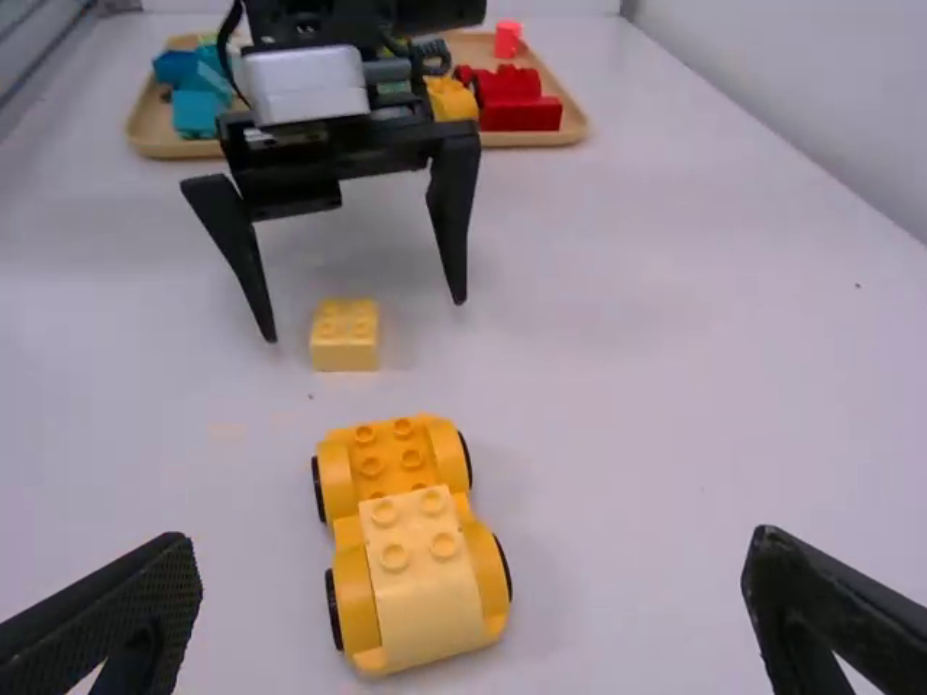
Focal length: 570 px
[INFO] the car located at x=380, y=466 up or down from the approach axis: Down.
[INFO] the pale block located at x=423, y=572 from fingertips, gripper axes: Left: 1.4 centimeters, then down: 6.6 centimeters, then forward: 5.9 centimeters.
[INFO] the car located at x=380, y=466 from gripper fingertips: 13.1 centimeters.
